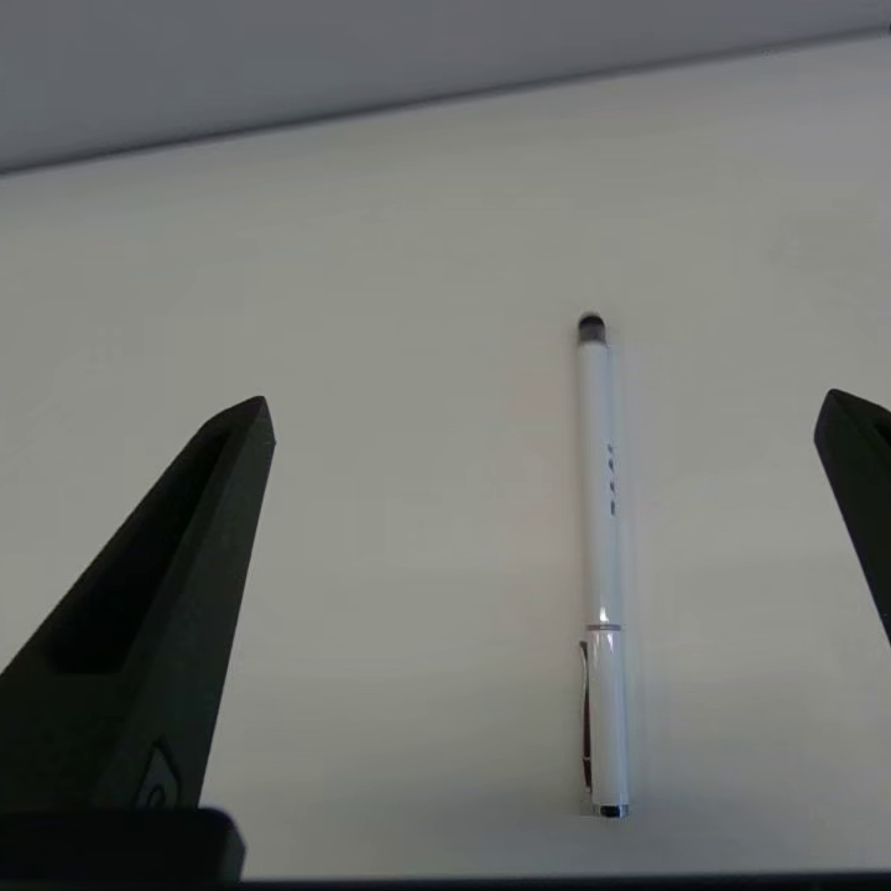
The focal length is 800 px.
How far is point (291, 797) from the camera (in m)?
0.23
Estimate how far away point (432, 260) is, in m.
0.27
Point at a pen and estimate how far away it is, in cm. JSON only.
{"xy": [603, 569], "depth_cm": 22.7}
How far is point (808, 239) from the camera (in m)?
0.24
